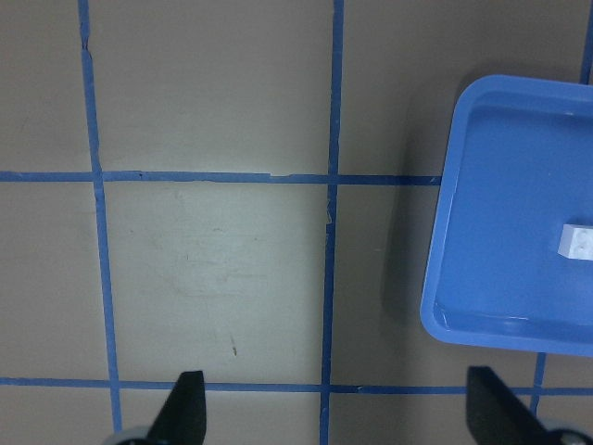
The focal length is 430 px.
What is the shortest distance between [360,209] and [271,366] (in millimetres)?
203

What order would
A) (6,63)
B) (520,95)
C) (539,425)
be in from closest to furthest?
(539,425)
(520,95)
(6,63)

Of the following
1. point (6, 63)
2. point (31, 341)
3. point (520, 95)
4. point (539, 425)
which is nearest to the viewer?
point (539, 425)

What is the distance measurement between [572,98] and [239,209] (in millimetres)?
331

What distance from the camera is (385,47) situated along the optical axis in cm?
41.1

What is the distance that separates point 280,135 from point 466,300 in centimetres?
26.5

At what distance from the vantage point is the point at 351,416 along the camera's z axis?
1.634 ft

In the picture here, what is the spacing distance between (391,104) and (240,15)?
6.59 inches

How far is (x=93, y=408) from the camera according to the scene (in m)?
0.499

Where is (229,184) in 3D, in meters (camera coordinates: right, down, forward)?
(-0.071, -0.040, 0.442)

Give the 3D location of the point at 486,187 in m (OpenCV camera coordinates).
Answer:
(0.191, -0.037, 0.438)

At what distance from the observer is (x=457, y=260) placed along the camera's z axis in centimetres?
45.4

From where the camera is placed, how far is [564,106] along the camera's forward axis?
0.407 m

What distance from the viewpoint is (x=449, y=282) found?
459mm

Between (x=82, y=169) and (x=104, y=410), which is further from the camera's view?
(x=104, y=410)

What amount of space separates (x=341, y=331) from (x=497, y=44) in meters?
0.330

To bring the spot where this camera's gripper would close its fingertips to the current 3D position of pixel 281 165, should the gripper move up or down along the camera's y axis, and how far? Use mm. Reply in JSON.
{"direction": "up", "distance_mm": 117}

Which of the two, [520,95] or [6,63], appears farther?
[6,63]

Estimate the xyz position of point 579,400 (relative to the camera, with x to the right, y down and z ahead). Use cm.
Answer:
(32.2, 20.2, 49.1)

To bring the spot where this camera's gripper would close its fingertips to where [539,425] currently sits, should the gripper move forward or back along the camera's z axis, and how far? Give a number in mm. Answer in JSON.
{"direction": "back", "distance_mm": 48}

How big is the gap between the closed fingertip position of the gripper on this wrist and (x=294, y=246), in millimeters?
297

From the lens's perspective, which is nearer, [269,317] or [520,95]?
[520,95]

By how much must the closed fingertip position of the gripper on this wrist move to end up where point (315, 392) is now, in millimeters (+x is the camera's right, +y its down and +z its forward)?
(7, 135, 332)

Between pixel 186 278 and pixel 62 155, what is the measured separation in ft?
0.583

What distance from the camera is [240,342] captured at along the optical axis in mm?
479

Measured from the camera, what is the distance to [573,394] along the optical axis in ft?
1.606

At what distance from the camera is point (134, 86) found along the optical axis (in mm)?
421
